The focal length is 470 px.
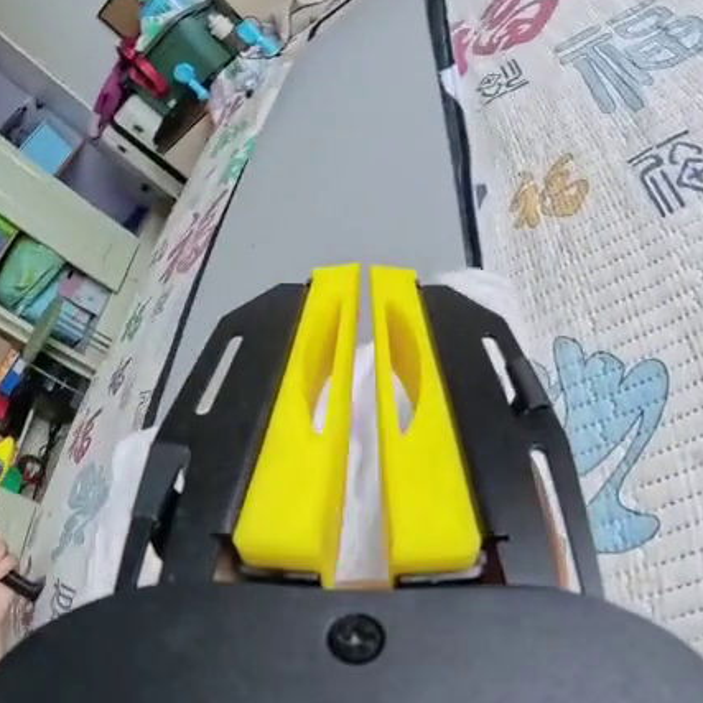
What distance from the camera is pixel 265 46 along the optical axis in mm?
2078

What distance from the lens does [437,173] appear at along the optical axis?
0.606 m

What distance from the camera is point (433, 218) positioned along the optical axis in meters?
0.564

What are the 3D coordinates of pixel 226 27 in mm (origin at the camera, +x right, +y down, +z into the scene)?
(-783, -1948, 2354)

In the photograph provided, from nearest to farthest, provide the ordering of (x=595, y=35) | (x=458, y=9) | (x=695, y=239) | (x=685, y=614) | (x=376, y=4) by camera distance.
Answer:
(x=685, y=614), (x=695, y=239), (x=595, y=35), (x=458, y=9), (x=376, y=4)

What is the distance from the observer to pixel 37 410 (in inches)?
123.12

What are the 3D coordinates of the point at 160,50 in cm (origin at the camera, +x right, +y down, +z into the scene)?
(-120.0, -181.6, 235.7)

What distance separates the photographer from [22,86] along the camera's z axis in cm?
295.0

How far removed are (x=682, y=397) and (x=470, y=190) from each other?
0.374m

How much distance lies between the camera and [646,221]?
0.387m

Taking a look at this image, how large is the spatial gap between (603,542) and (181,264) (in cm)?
120.6

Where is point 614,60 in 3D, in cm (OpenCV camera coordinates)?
(36.3, -38.8, 49.6)

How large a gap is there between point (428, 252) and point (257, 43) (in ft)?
7.314

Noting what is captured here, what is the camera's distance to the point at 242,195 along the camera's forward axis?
3.674 ft

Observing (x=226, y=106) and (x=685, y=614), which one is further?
(x=226, y=106)

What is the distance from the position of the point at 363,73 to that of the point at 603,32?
2.067 ft

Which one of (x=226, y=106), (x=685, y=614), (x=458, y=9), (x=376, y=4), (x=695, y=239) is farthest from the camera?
(x=226, y=106)

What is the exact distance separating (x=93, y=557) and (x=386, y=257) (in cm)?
77.6

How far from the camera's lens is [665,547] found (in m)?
0.275

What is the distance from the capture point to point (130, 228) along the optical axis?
150.05 inches

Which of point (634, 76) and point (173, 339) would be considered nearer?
point (634, 76)

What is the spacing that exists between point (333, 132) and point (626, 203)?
0.688 metres

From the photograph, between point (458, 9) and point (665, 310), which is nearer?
point (665, 310)
